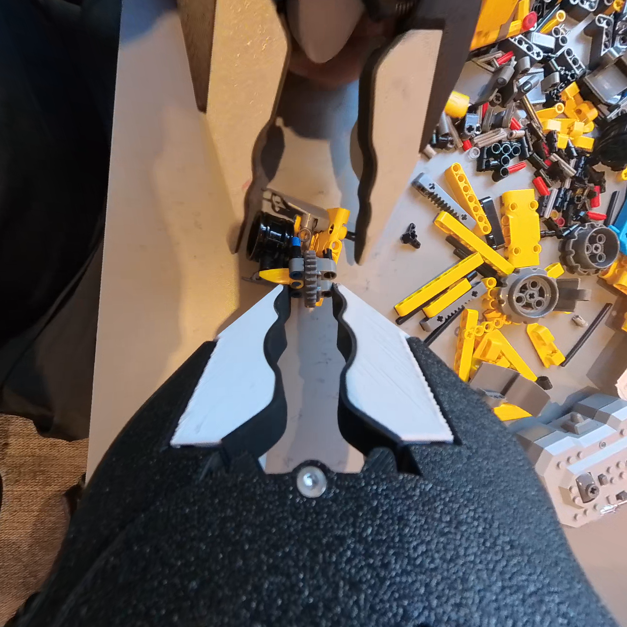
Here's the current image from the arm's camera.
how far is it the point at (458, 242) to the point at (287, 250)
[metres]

0.131 m.

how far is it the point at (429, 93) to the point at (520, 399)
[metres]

0.206 m.

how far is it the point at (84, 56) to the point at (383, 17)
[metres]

0.300 m.

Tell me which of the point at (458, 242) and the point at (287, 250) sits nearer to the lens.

The point at (287, 250).

